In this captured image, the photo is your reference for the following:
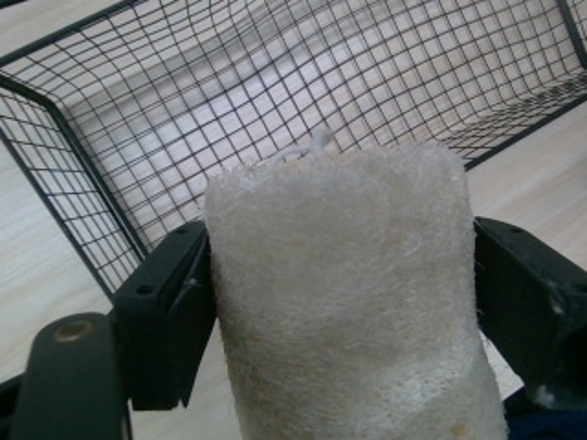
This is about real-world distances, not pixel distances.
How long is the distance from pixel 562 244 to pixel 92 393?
0.36m

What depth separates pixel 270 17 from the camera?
267 millimetres

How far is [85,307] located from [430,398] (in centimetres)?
24.1

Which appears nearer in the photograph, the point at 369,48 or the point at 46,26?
the point at 46,26

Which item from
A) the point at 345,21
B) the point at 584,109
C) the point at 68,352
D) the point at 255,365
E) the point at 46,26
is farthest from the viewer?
the point at 584,109

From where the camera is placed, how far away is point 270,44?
269 millimetres

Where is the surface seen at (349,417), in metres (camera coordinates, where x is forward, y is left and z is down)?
(0.076, -0.011, 0.038)

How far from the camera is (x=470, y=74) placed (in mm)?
294

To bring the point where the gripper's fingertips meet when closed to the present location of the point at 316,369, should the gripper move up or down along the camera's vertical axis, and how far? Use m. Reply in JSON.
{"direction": "down", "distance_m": 0.022}

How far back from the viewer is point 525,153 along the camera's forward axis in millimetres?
304

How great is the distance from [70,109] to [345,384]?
250 millimetres

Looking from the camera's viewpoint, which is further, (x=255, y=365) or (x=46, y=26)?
(x=46, y=26)

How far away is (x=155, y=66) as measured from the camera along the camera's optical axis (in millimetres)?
257

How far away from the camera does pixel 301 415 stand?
0.08 m

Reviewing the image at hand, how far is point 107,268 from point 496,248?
9.43 inches

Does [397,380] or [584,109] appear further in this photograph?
[584,109]

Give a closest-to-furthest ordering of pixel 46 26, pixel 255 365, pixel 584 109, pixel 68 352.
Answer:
1. pixel 68 352
2. pixel 255 365
3. pixel 46 26
4. pixel 584 109

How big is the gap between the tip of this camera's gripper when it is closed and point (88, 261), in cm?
13.4

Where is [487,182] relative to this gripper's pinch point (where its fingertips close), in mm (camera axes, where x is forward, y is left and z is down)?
(187, -135, -35)

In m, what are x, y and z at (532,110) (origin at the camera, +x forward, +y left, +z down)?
(0.264, -0.163, -0.074)

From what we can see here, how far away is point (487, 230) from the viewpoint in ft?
0.29

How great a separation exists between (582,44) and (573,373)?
0.34m

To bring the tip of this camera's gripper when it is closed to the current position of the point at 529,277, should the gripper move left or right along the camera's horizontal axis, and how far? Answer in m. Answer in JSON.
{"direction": "right", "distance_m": 0.030}

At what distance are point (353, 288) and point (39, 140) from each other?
0.25m

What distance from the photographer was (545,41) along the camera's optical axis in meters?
0.30

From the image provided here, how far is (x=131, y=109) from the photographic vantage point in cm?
25.6

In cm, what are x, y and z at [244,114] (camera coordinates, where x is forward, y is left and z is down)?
(27.0, 3.3, -7.1)
